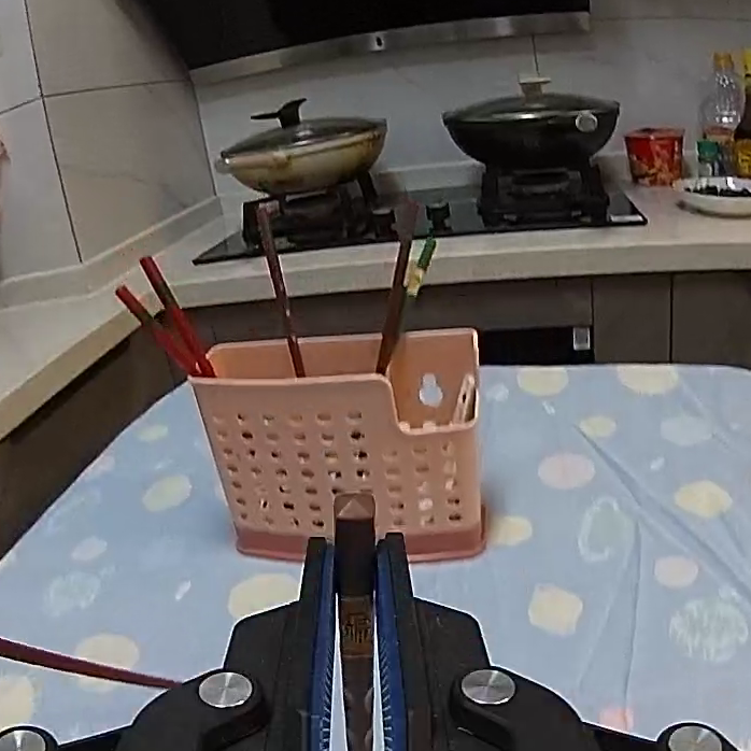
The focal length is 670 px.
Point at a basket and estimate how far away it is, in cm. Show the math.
Pixel: (291, 441)
Edge pixels: (214, 457), (478, 442)
Span in pixels = sqrt((478 - 214)^2 + (457 - 442)^2) = 264 px
Physical span ≈ 18.0 cm
Distance from the camera = focal length * physical span / span in pixels = 670 * 18.0 / 264 = 45.7 cm
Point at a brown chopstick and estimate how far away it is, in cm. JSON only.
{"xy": [393, 310], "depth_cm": 43.6}
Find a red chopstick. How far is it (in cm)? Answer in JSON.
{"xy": [171, 349], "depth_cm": 42.2}
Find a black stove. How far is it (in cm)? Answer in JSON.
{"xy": [566, 198], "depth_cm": 108.3}
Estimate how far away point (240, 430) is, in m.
0.439
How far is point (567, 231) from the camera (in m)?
0.951
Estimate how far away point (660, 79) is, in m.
1.230
